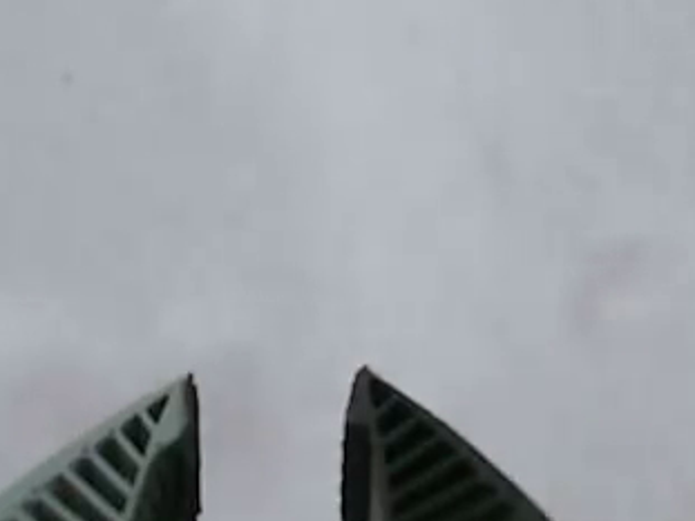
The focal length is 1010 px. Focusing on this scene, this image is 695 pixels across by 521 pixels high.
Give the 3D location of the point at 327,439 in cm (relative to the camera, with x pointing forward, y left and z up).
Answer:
(14.0, 0.3, -2.5)

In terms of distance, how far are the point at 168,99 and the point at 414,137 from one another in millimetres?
32

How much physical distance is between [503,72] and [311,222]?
0.032 meters

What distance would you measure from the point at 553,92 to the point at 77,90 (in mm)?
62

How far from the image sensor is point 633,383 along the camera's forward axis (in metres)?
0.144

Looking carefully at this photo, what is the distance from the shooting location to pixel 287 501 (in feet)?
0.462

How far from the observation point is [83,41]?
12.4cm

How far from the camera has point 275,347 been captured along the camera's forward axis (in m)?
0.136

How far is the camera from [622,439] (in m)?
0.146

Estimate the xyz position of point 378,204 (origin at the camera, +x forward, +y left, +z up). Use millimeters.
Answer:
(134, -4, 7)

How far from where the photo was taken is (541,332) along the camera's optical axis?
14.1 cm

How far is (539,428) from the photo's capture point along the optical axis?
144 millimetres

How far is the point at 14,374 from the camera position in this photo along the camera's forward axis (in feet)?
0.433

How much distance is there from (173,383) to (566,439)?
0.055 metres

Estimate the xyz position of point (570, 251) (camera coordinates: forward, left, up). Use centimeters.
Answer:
(13.9, -3.0, 0.1)

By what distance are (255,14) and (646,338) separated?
0.226 feet

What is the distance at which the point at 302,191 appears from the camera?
0.434 ft
